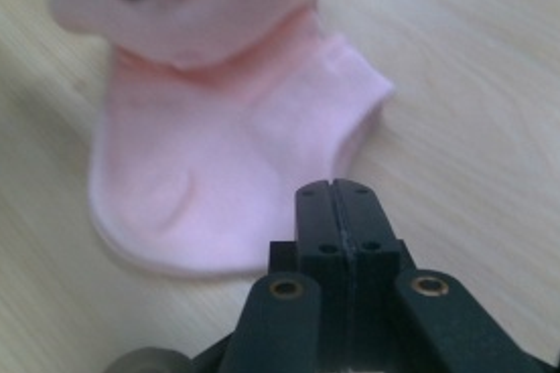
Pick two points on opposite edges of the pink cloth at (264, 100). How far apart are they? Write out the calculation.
True span ≈ 9.9 cm
Edges: (95, 133), (382, 78)
Span in the image = sqrt((382 - 95)^2 + (133 - 78)^2) = 292 px
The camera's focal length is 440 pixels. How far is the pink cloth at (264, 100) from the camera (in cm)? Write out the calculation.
Depth = focal length * true span / span in the image = 440 * 9.9 / 292 = 14.9 cm
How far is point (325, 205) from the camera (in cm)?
9.0
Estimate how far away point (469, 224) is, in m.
0.134
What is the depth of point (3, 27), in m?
0.181
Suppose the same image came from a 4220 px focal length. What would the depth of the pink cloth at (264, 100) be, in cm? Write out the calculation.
Depth = focal length * true span / span in the image = 4220 * 9.9 / 292 = 143.1 cm
